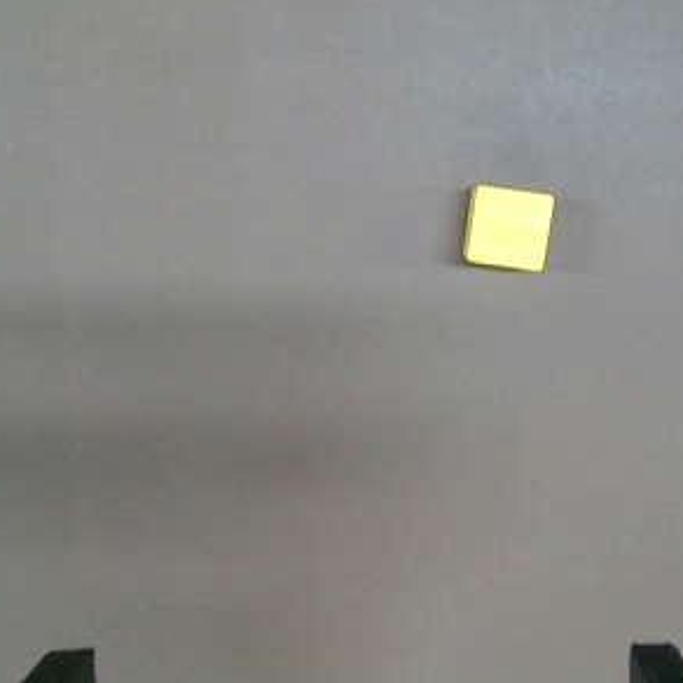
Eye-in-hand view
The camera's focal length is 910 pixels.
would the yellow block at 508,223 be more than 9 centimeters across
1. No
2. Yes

1

